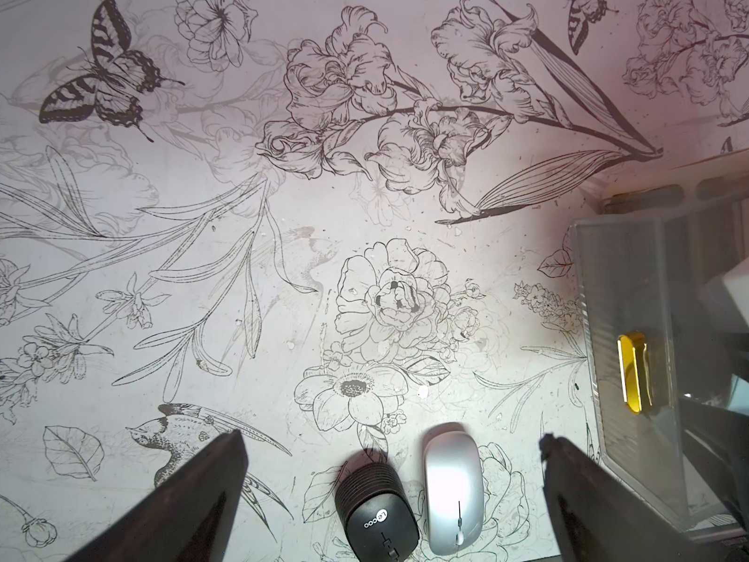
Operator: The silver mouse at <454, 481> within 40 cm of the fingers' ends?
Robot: Yep.
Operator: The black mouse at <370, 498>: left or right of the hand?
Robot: Confirmed: left.
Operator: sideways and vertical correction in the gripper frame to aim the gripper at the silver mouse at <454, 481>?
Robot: You'd move 5.4 cm to the right and 19.6 cm down.
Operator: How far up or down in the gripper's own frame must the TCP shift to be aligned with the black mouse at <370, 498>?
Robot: The TCP, moving up or down in the gripper's frame to center on the black mouse at <370, 498>, needs to go 18.3 cm down.
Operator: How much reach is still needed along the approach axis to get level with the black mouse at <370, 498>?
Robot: That'd be 9.2 cm.
